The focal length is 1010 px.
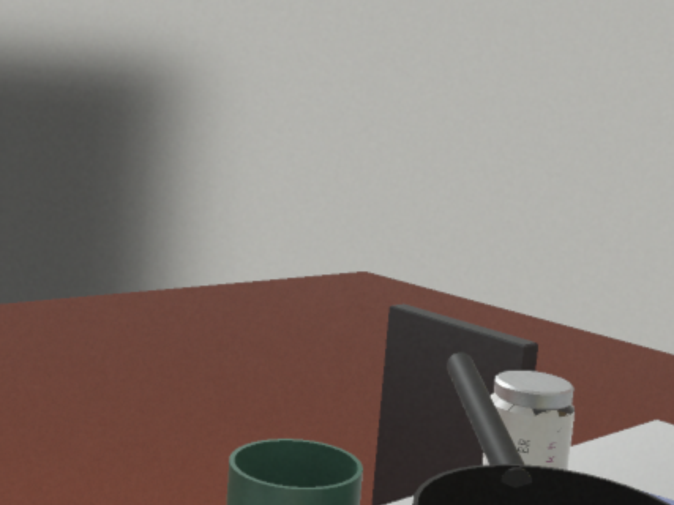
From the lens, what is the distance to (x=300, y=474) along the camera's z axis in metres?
0.68

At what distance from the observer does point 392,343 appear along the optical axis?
7.941 feet

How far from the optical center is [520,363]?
2147mm

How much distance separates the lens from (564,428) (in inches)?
33.29

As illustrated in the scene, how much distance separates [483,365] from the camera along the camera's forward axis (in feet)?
7.28
